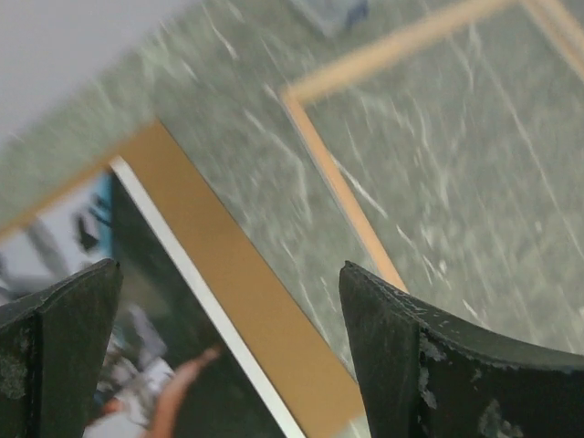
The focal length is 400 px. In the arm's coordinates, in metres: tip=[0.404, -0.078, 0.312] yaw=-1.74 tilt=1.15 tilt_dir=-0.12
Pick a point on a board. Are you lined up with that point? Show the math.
Board: at (242, 284)
Going straight down, the gripper lands at: (269, 306)
Gap right in the image: about -0.031 m
Gap up in the image: about 0.024 m
Image right, in the arm's axes = (cos(yaw), sin(yaw)) = (cos(-1.74), sin(-1.74)) = (-0.168, -0.986)
Image up, in the arm's axes = (-sin(yaw), cos(yaw)) = (0.986, -0.168)
Move = gap right * image right + gap up * image up = -0.031 * (-0.168, -0.986) + 0.024 * (0.986, -0.168) = (0.029, 0.027) m
New position = tip + move = (0.404, -0.078) + (0.029, 0.027) = (0.433, -0.051) m
Length of the move = sqrt(0.029^2 + 0.027^2) = 0.040 m
Lined up (within 0.02 m)? 0.040 >= 0.02, so no
